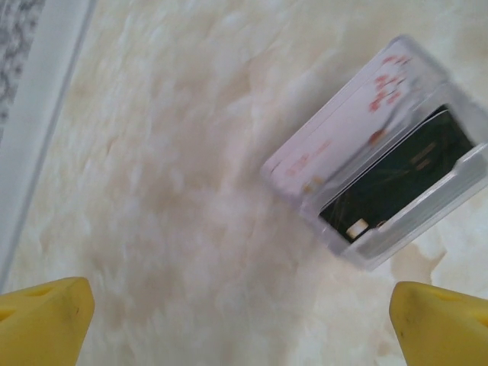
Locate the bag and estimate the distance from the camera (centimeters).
I'd need a view that shows the bag, and this one doesn't.
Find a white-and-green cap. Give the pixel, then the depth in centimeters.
I can't answer that: there isn't a white-and-green cap in the photo.
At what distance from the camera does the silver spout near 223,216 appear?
I can't find the silver spout in this picture.
